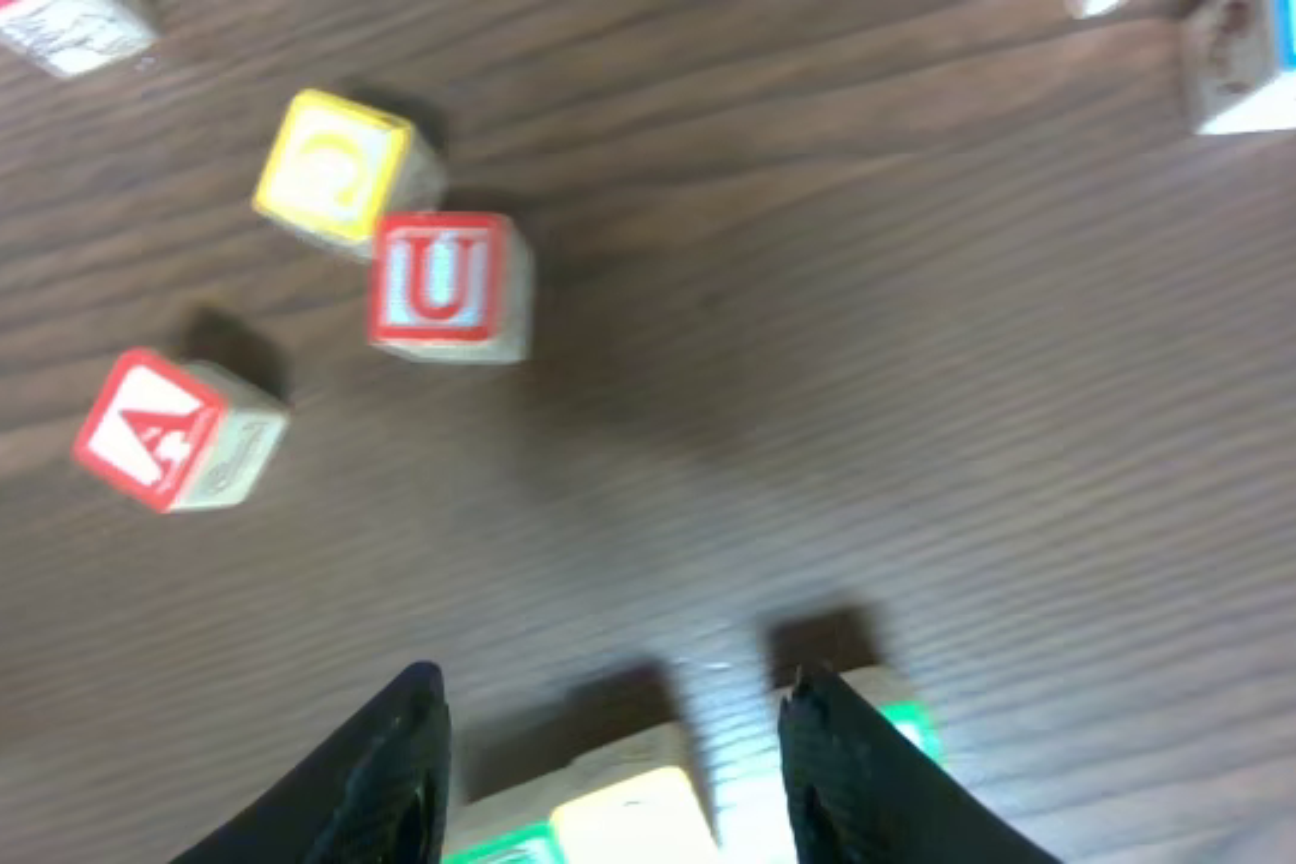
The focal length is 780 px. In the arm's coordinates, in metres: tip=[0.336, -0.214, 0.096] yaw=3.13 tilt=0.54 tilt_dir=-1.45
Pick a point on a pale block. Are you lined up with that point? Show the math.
Pale block: pixel (591, 819)
Where the gripper would land: (636, 597)
Error right in the image ≈ -0.008 m
Error up in the image ≈ -0.044 m
Image right, in the arm's axes = (cos(yaw), sin(yaw)) = (cos(3.13), sin(3.13)) = (-1.000, 0.012)
Image up, in the arm's axes = (-sin(yaw), cos(yaw)) = (-0.012, -1.000)
Move = error right × image right + error up × image up = -0.008 × (-1.000, 0.012) + (-0.044) × (-0.012, -1.000) = (0.009, 0.044) m
Goal = tip + move = (0.336, -0.214) + (0.009, 0.044) = (0.345, -0.170) m
Distance to move = √(0.009² + 0.044²) = 0.045 m
Lined up (within 0.02 m)? 0.045 ≥ 0.02, so no
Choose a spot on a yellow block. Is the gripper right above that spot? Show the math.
Yellow block: pixel (342, 164)
Where the gripper would land: (636, 597)
Error right in the image ≈ -0.067 m
Error up in the image ≈ 0.102 m
Image right, in the arm's axes = (cos(yaw), sin(yaw)) = (cos(3.13), sin(3.13)) = (-1.000, 0.012)
Image up, in the arm's axes = (-sin(yaw), cos(yaw)) = (-0.012, -1.000)
Move = error right × image right + error up × image up = -0.067 × (-1.000, 0.012) + 0.102 × (-0.012, -1.000) = (0.066, -0.103) m
Goal = tip + move = (0.336, -0.214) + (0.066, -0.103) = (0.402, -0.317) m
Distance to move = √(0.066² + (-0.103)²) = 0.122 m
Lined up (within 0.02 m)? 0.122 ≥ 0.02, so no
